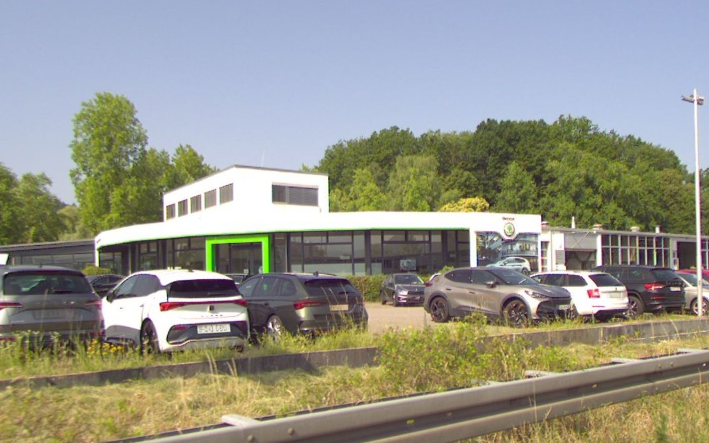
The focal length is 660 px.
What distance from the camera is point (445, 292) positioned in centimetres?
1927

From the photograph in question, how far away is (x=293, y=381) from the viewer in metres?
9.23

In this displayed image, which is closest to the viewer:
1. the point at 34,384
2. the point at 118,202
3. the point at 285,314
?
the point at 34,384

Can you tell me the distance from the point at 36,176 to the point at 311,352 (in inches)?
2495

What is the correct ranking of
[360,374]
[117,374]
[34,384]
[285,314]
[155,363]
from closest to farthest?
[34,384]
[117,374]
[155,363]
[360,374]
[285,314]

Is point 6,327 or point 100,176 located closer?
point 6,327

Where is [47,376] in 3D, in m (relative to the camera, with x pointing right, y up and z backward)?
(-3.80, -1.84, -8.06)

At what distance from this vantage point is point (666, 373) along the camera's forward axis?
566 centimetres

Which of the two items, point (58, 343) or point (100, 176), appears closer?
point (58, 343)

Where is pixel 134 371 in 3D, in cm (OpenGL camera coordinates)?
(-294, -193, -871)

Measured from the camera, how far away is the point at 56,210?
6557 centimetres

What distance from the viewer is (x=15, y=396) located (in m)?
7.47

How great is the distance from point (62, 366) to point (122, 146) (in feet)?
208

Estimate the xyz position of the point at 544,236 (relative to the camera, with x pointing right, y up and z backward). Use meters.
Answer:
(13.70, -1.09, -47.89)

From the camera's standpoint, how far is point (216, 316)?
11.3 metres

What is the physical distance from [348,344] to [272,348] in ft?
4.89

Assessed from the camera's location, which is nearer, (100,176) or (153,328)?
(153,328)

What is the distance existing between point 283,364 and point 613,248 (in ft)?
170

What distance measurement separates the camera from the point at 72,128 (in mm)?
68969

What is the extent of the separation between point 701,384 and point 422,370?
4976mm

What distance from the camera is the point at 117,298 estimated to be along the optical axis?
1268 centimetres

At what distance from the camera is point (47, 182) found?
215ft

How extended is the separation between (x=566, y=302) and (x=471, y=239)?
2024 centimetres
